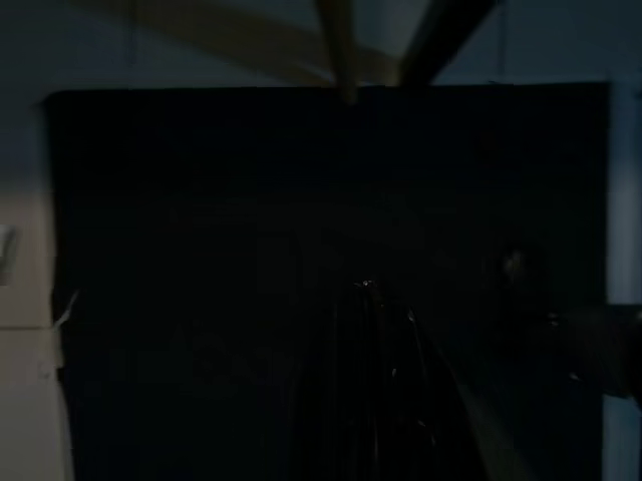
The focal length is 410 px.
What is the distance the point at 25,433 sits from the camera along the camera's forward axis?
67.7cm

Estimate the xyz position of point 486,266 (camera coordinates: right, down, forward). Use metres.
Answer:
(0.260, 0.043, 0.659)

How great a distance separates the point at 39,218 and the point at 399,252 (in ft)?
1.892

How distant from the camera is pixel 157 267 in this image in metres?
0.653

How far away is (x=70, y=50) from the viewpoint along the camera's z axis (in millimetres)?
632

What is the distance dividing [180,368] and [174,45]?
1.687ft

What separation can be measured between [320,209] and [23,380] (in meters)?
0.563

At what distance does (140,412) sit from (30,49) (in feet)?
1.976

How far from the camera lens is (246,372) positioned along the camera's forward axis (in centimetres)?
66.7

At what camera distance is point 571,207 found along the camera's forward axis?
65.4cm

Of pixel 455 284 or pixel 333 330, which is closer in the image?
pixel 333 330

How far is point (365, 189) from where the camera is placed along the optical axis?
0.645 m

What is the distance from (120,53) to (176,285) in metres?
0.372

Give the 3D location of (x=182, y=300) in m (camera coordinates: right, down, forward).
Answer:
(-0.230, 0.097, 0.658)

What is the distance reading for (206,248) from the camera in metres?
0.651

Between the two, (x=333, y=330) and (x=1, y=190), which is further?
(x=1, y=190)

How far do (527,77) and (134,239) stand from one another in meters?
0.671

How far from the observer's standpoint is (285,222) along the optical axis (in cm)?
64.8

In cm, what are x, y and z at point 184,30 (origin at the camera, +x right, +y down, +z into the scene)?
(-21.9, -32.6, 63.3)

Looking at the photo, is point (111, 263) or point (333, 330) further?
point (111, 263)

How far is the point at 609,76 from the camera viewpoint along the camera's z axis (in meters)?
0.641
